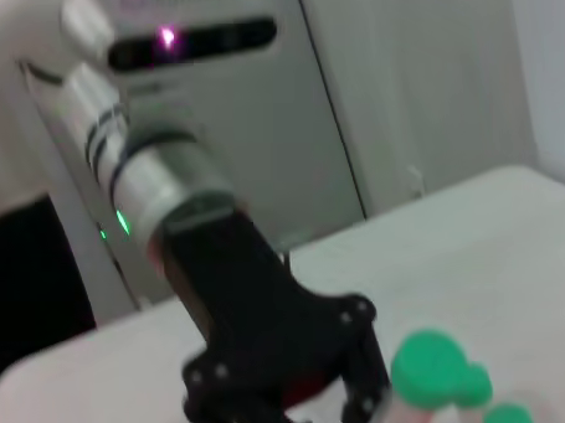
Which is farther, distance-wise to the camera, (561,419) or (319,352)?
(561,419)

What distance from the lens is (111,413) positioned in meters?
0.660

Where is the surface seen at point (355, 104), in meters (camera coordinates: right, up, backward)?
(0.171, 0.250, -1.745)

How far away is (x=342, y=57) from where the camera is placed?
1.704 metres

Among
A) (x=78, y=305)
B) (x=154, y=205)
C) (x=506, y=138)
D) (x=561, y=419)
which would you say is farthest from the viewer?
(x=78, y=305)

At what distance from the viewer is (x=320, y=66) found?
187.9cm

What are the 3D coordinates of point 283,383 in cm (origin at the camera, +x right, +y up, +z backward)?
(0.1, -7.1, -30.9)

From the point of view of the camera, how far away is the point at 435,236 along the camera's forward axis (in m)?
0.766

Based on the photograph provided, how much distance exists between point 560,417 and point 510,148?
2.284 ft

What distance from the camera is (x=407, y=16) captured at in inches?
51.13

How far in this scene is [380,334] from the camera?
64.3 cm

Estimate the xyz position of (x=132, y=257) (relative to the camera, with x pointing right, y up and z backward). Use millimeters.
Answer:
(-415, -127, -2112)

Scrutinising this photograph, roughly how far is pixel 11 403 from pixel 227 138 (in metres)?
1.282

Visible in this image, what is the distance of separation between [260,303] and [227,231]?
0.043m

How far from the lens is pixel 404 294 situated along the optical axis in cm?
68.9

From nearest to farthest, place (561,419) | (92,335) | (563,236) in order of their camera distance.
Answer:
1. (561,419)
2. (563,236)
3. (92,335)

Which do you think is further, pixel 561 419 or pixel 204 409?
pixel 561 419

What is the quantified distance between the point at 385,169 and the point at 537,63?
3.234 ft

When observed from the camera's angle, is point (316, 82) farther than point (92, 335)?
Yes

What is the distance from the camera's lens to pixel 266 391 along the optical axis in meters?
0.308

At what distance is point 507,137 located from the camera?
3.713 feet

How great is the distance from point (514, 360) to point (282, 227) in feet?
5.003

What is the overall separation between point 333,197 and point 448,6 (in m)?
0.937
